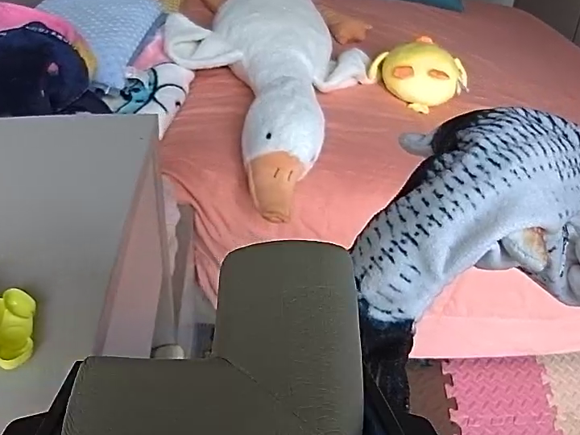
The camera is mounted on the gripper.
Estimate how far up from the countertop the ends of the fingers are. Approximately 87 millimeters.
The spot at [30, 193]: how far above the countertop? Approximately 0 millimeters.
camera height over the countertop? Approximately 205 millimeters.
